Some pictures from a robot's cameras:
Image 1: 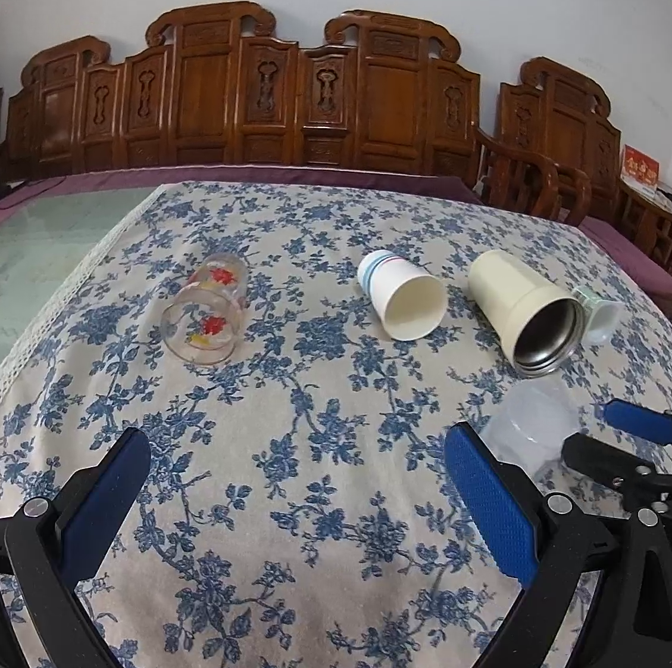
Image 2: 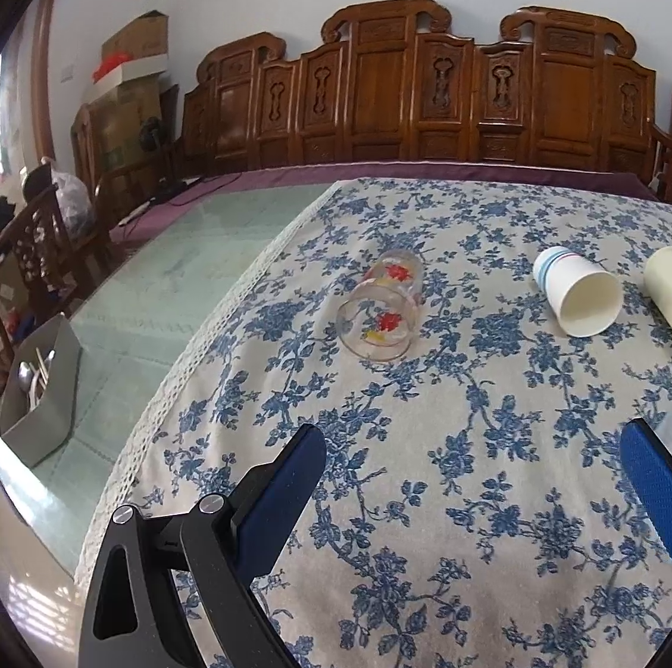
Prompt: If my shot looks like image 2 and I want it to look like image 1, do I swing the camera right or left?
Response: right

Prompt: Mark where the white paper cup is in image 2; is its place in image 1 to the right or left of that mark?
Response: left

